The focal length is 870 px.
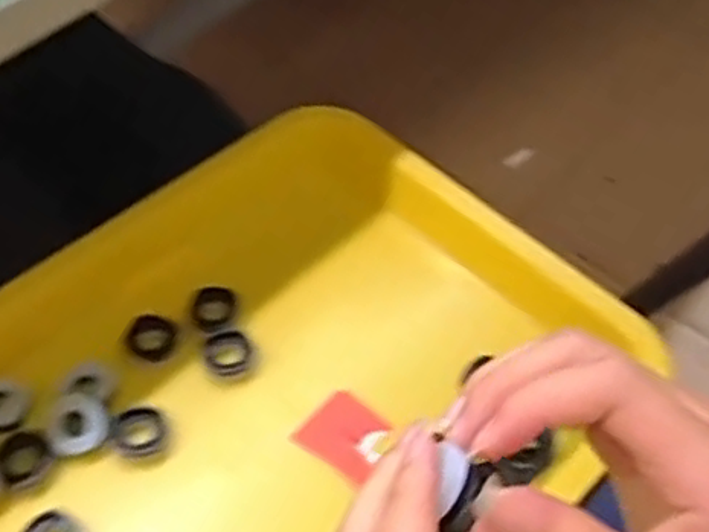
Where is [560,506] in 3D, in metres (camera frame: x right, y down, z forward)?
(0.055, 0.064, 0.232)

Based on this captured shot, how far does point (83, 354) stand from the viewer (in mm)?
438

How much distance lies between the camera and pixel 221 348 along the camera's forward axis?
1.418ft

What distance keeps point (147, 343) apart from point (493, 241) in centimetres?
19.0

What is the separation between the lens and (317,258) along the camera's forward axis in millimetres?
501

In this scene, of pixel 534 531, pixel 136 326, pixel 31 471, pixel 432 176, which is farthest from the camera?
pixel 432 176

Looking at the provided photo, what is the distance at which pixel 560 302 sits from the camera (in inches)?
17.98

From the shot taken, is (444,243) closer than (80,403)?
No

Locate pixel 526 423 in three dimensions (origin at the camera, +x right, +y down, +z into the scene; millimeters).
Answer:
(47, 42, 236)

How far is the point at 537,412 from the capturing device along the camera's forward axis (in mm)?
236

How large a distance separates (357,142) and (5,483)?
263mm

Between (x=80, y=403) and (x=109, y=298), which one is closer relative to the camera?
(x=80, y=403)

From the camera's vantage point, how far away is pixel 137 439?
1.320 feet

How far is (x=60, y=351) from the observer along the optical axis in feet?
1.421

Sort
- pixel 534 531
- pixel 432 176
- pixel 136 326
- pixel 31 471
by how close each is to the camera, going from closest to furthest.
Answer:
pixel 534 531 < pixel 31 471 < pixel 136 326 < pixel 432 176

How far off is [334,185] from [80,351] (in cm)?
16.9

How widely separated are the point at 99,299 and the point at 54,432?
77mm

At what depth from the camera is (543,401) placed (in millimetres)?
237

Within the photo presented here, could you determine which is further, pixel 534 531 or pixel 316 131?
pixel 316 131

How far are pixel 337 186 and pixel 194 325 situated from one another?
0.396 ft

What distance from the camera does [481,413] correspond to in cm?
24.8

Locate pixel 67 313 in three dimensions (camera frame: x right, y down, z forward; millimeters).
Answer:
(-145, 24, 437)

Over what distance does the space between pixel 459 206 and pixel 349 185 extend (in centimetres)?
6.7
